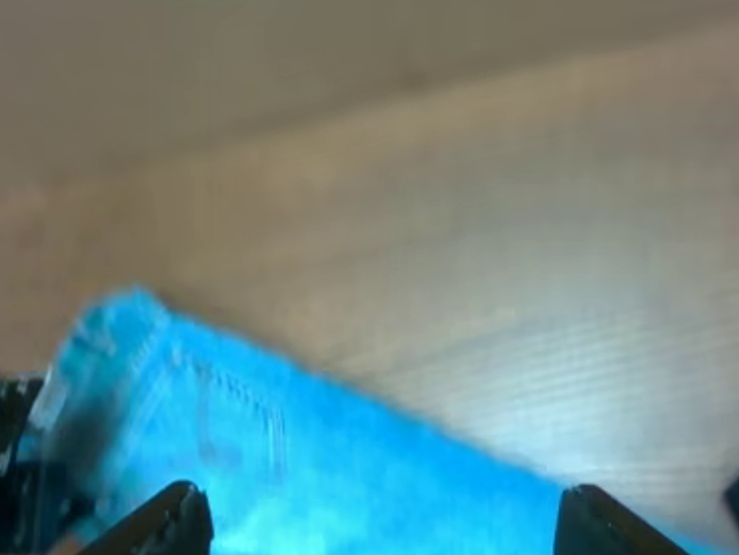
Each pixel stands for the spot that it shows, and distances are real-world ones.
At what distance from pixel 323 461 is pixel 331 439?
0.062 feet

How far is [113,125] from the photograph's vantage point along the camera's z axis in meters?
0.652

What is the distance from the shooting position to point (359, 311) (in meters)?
0.583

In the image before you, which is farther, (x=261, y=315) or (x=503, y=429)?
(x=261, y=315)

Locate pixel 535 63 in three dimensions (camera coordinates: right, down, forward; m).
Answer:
(0.161, -0.207, 0.626)

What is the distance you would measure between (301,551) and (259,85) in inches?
16.44

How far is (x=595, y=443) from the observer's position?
49.0 centimetres

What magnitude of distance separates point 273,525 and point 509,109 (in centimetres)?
43.0

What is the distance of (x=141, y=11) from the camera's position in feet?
1.701

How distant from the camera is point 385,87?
2.109ft

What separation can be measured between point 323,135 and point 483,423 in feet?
1.084

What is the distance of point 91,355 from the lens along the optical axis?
59.9 centimetres

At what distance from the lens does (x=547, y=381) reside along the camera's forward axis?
517mm

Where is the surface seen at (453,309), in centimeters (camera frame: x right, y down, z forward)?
(7.3, 2.8, 56.0)

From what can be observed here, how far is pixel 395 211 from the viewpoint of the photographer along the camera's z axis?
610 millimetres

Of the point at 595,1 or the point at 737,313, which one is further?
the point at 595,1

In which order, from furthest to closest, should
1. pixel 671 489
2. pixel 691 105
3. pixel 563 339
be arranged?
pixel 691 105 → pixel 563 339 → pixel 671 489

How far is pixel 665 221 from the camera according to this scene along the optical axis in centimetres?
53.8

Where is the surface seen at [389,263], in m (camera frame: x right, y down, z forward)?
(0.018, -0.013, 0.592)

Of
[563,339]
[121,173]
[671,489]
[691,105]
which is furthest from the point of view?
[121,173]

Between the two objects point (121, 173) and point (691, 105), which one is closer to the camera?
point (691, 105)

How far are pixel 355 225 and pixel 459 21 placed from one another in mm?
204

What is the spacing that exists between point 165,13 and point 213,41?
1.90 inches
